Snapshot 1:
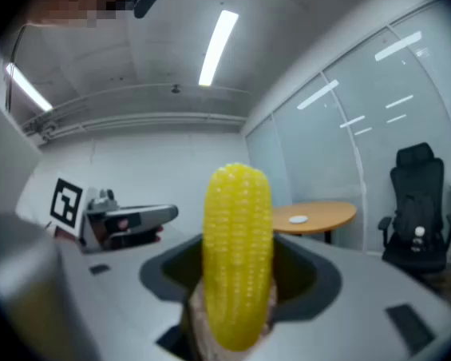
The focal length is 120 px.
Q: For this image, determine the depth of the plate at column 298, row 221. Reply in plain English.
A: Maybe 2.7 feet.
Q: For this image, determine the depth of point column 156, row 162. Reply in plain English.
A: Close to 8.3 feet.
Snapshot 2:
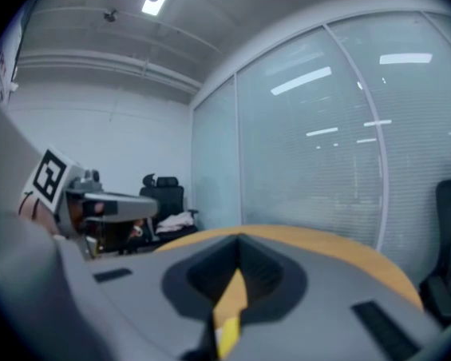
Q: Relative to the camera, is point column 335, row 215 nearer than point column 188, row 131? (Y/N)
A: Y.
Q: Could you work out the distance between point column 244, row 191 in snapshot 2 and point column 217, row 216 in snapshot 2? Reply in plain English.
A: Just about 1.9 feet.
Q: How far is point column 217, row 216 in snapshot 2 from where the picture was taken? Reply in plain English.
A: I'd say 4.8 feet.
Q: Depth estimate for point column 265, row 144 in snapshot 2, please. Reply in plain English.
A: Somewhere near 3.0 feet.
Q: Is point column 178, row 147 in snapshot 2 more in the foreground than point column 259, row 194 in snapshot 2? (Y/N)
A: N.
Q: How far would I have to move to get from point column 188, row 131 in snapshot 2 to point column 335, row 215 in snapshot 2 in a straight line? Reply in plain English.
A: Around 7.6 feet, point to point.
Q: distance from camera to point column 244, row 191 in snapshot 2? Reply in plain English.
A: Its depth is about 3.6 feet.
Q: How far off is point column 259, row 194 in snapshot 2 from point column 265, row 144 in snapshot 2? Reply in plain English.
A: ~1.4 feet
